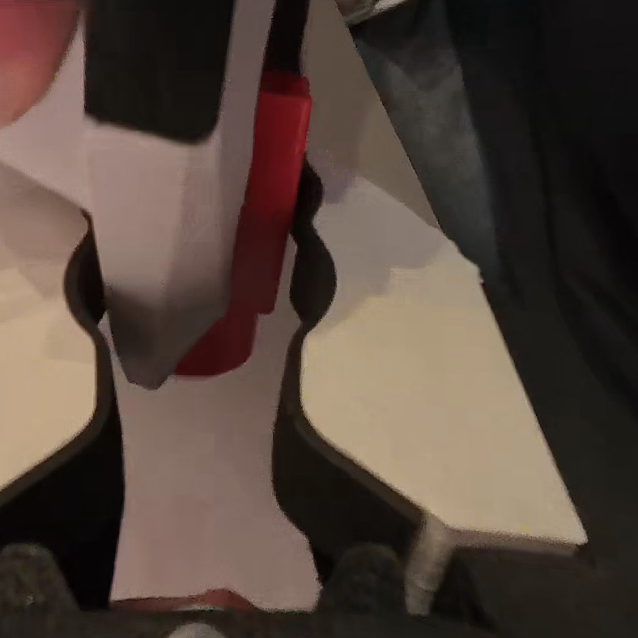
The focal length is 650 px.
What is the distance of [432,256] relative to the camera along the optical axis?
0.10m

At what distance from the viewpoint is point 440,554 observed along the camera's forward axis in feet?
0.23

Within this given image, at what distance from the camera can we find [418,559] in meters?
0.07

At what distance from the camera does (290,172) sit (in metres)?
0.10

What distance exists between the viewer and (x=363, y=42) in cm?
35.4

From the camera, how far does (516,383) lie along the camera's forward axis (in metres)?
0.08

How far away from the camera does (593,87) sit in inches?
11.34

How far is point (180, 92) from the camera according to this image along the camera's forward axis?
6.1 centimetres
